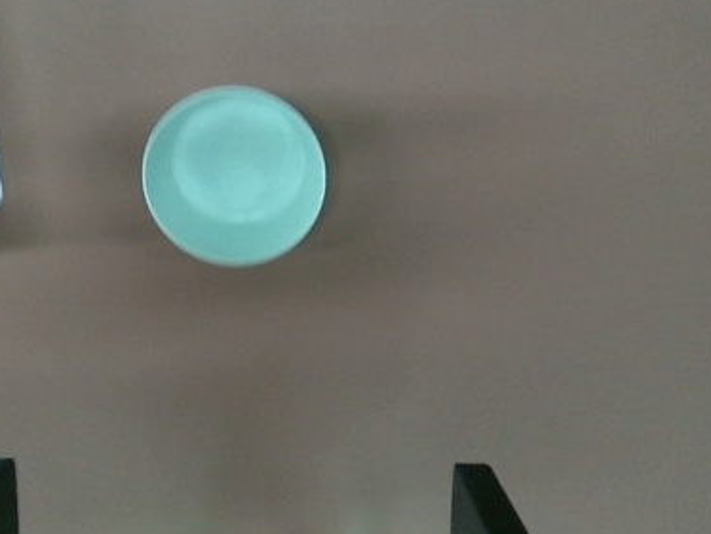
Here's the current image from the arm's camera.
Width-wise, the small pale mint-green bowl comes in at 12.4 centimetres.
